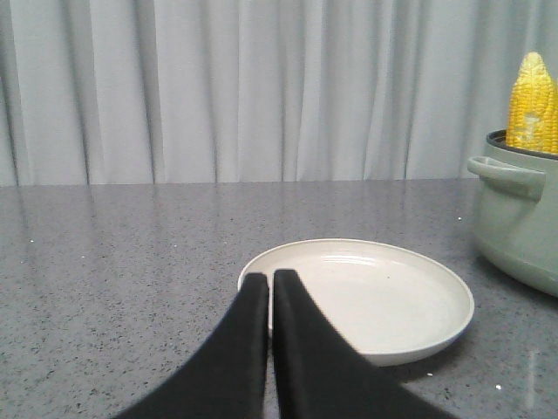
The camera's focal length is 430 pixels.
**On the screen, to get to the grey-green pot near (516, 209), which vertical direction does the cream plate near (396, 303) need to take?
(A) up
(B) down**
(A)

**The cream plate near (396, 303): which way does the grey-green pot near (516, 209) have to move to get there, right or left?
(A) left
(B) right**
(A)

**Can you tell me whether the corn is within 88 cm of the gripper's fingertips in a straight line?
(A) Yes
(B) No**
(A)

